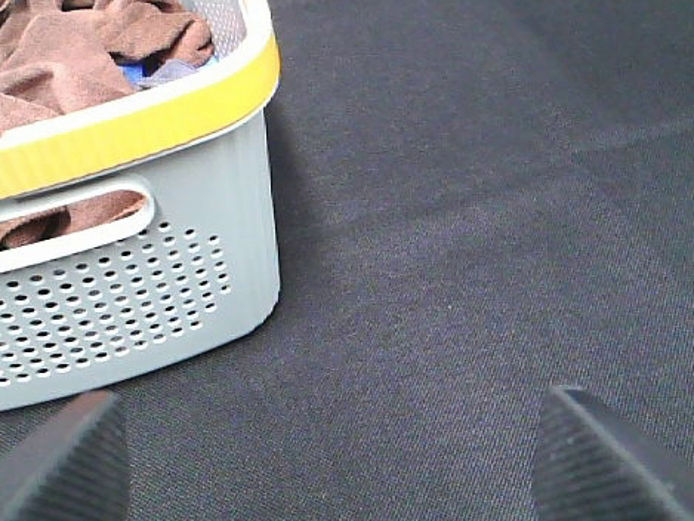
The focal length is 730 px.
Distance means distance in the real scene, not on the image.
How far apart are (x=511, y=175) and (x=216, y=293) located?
24.0 cm

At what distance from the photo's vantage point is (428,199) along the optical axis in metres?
0.503

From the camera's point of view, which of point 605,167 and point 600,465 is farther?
point 605,167

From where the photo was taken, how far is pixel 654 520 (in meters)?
0.085

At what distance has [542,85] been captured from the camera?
0.582 m

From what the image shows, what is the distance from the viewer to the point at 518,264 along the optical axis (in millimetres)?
463

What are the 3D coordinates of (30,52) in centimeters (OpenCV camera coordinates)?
(-22.3, -14.6, 51.1)

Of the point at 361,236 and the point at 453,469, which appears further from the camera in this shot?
the point at 361,236

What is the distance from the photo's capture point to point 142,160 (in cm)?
28.5

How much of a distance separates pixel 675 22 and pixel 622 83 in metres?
0.104

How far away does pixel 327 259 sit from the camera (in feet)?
1.540

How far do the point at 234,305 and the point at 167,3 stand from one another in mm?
289

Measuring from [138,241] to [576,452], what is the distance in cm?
25.9

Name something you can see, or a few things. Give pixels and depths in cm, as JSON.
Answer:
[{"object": "grey perforated basket", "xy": [67, 329], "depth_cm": 35.8}, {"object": "crumpled brown towel", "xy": [22, 39], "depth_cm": 52.0}]

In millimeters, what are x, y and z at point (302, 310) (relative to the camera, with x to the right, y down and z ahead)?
(-27, 30, 444)

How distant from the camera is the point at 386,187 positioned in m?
0.511

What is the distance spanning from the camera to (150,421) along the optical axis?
1.304ft

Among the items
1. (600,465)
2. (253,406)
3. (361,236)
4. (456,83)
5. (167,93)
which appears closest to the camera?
(600,465)
